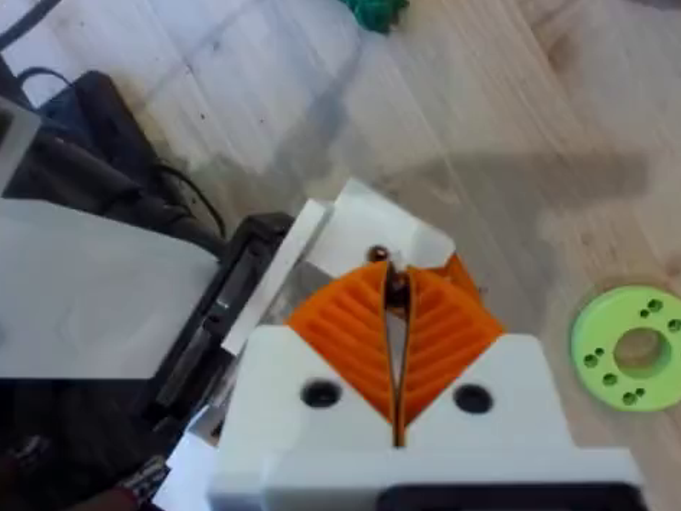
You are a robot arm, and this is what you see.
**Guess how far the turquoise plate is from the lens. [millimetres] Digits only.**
not found

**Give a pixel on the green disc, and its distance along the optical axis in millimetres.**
(641, 347), 370 millimeters

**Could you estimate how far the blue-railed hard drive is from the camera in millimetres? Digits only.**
can't see any blue-railed hard drive

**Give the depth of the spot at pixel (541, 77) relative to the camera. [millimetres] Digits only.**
357

